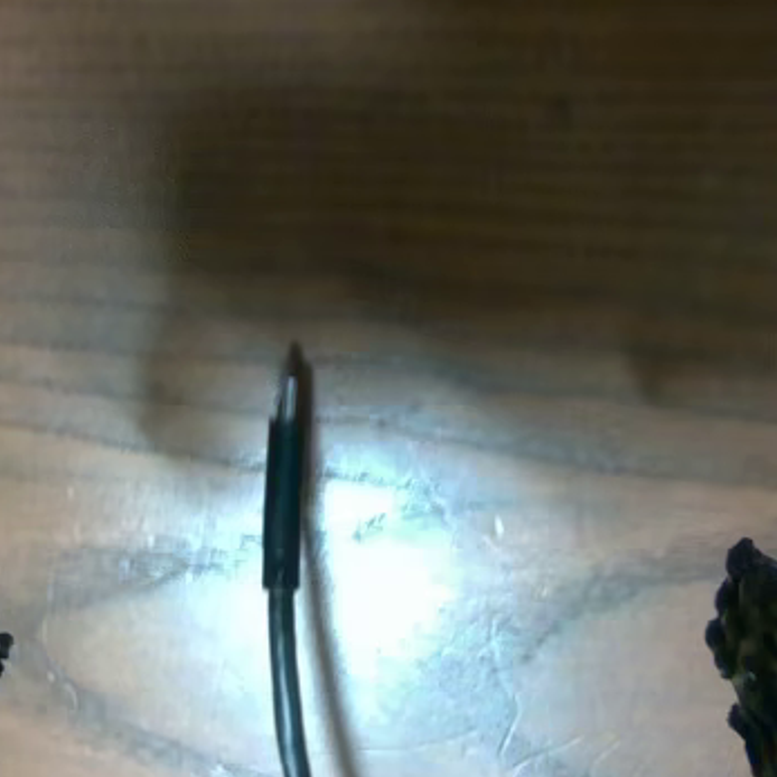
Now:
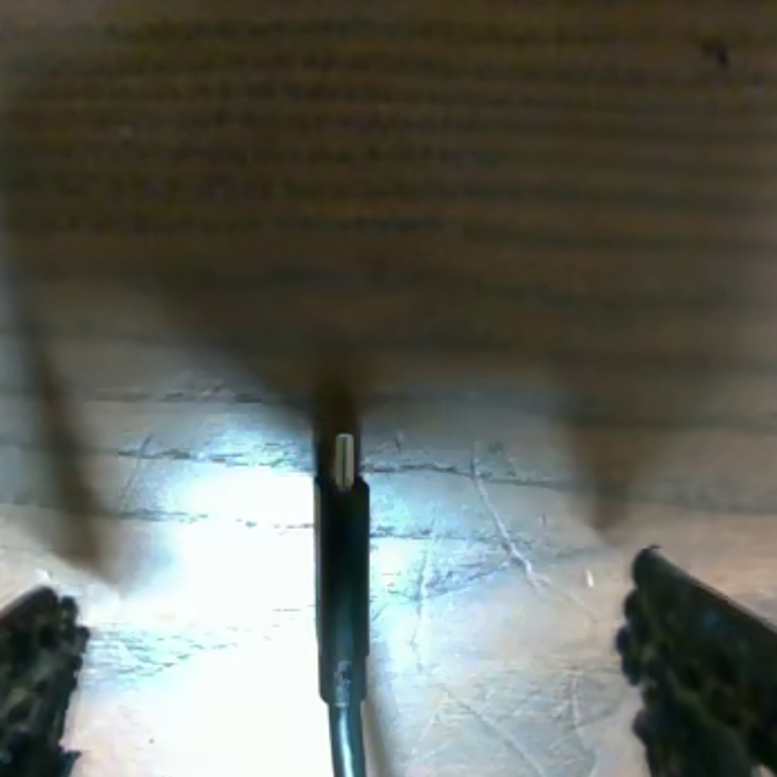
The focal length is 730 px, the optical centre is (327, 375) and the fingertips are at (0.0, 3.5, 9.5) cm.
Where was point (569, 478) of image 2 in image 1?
[476, 436]
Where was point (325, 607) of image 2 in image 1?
[268, 504]
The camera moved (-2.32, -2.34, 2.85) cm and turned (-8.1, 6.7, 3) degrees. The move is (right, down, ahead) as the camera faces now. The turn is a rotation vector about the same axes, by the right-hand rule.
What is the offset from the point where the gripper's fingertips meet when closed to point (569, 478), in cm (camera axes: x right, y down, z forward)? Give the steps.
In image 1: (476, 436)
Lens distortion: small
Corrected for the turn = (476, 436) rotated by (8.1, -6.7, -3) degrees = (389, 327)
Shift in x = 389 - 569 = -180 px
Pixels from centre = 389 - 327 = 62 px
Depth = (focal length * move right - pixels from centre * move ahead) / shift = (730 * (-2.32) - 62 * 2.85) / (-180) = (-1693.6 - 176.7) / (-180) = -1870.3 / (-180) = 10.4 cm
Right of the camera = (x - centre x) * depth / focal length = (569 - 327) * 10.4 / 730 = 3.4 cm
Down from the camera = (y - centre y) * depth / focal length = (478 - 375) * 10.4 / 730 = 1.5 cm
Offset = (right, down, depth) - fingertips = (3.4, 1.5, 10.4) - (0.0, 3.5, 9.5) = (3.4, -2.0, 0.9) cm
Would the fingertips close on that exact spot? no
